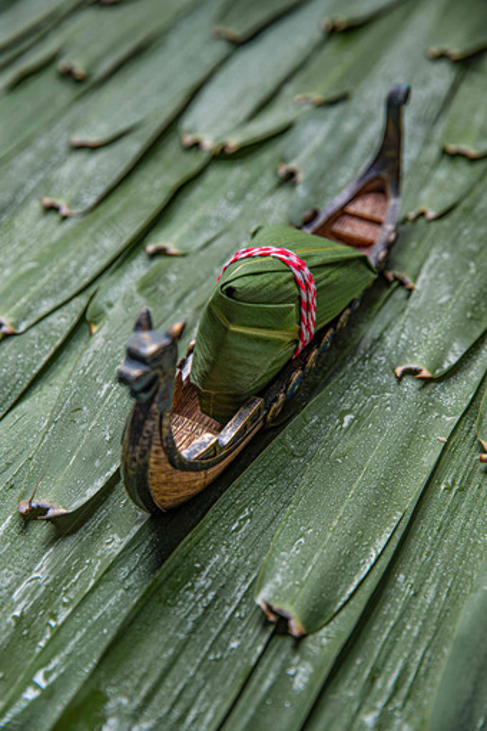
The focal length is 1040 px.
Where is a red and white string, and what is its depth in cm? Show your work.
Location: (301, 284)
Edges: (264, 247), (315, 324)
Apparent span = √((315 − 264)² + (324 − 247)²) = 92 px
Physical span ≈ 3.1 cm
Distance = focal length × physical span / apparent span = 1040 × 3.1 / 92 = 35.0 cm
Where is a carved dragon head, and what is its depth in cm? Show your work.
Location: (149, 359)
Edges: (138, 402), (148, 310)
Apparent span = √((148 − 138)² + (402 − 310)²) = 93 px
Physical span ≈ 2.4 cm
Distance = focal length × physical span / apparent span = 1040 × 2.4 / 93 = 26.8 cm
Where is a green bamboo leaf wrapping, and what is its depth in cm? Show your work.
Location: (267, 314)
Edges: (199, 399), (334, 242)
Apparent span = √((334 − 199)² + (399 − 242)²) = 207 px
Physical span ≈ 6.5 cm
Distance = focal length × physical span / apparent span = 1040 × 6.5 / 207 = 32.7 cm
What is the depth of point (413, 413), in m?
0.349
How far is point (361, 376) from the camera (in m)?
0.365
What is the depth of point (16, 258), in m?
0.413
